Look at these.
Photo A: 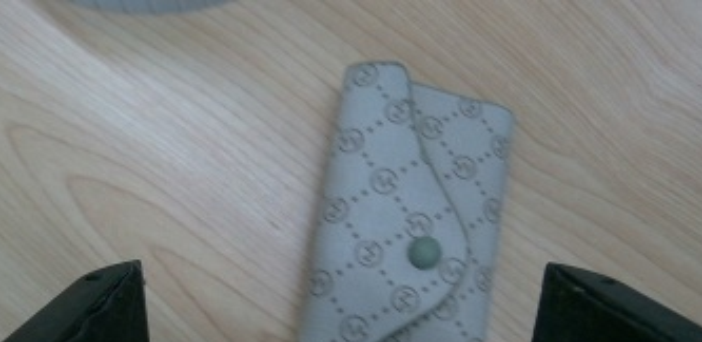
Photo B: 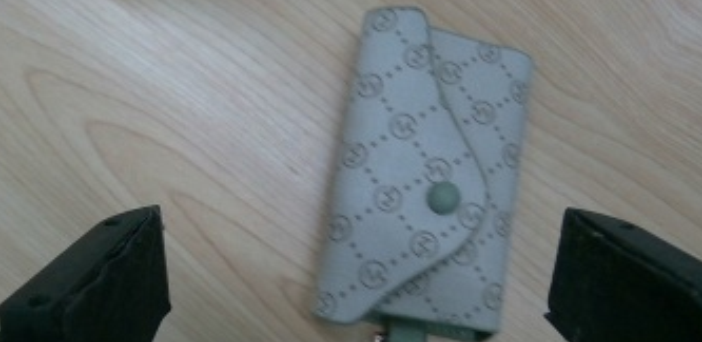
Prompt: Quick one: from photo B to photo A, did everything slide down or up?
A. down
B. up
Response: A. down

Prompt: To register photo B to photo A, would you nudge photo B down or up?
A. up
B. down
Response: B. down

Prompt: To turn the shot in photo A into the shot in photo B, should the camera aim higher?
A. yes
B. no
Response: B. no

